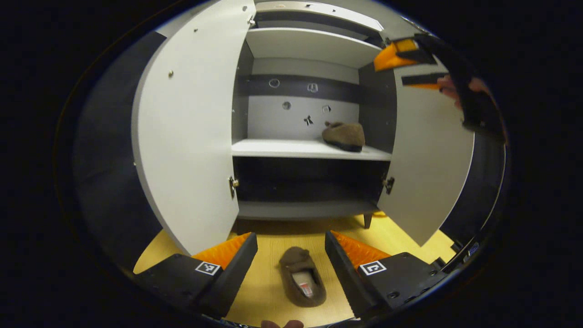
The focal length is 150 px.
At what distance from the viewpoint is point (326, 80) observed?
532mm

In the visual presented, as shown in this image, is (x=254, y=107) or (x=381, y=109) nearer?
(x=381, y=109)

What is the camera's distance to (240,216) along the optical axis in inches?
14.90

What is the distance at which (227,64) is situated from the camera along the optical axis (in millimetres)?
218

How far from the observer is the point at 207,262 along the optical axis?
73 mm

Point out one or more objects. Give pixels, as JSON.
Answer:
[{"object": "shoe cabinet", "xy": [314, 41]}, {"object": "wooden floor", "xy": [401, 232]}]

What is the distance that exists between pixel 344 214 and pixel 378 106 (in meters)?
0.451

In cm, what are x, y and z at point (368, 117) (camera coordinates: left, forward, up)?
(-31.7, 50.8, 22.7)

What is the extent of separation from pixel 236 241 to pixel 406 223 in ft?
1.328

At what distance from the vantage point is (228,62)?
216mm

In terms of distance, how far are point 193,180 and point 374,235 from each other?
0.585m

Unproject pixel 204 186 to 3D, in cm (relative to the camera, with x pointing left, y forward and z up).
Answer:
(14.3, 21.0, -3.8)

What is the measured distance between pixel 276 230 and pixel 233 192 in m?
0.246

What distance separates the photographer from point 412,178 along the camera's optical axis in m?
0.274

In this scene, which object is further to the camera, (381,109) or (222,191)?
(381,109)

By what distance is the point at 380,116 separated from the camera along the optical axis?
421 millimetres

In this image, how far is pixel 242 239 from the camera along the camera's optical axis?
0.408ft

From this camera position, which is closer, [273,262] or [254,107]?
[273,262]
